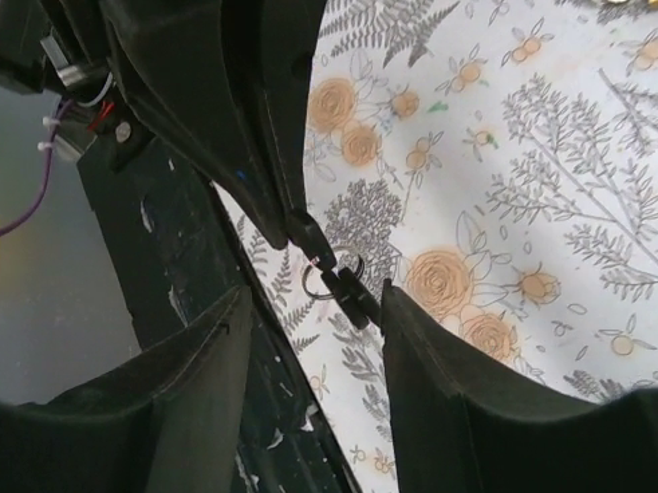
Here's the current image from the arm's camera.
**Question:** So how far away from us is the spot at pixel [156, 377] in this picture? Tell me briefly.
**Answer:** I'd estimate 8.3 cm.

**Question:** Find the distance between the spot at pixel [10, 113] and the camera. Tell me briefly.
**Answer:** I'd estimate 61.3 cm.

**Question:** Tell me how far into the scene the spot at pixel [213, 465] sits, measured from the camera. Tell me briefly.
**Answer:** It's roughly 9.4 cm from the lens.

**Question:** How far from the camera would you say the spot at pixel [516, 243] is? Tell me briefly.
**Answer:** Somewhere near 28.8 cm.

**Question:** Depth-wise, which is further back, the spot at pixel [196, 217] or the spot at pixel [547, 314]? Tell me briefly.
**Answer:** The spot at pixel [196, 217] is the farther one.

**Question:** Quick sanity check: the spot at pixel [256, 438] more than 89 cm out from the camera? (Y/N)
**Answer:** N

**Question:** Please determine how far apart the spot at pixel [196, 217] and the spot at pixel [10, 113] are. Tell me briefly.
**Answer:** About 36.2 cm.

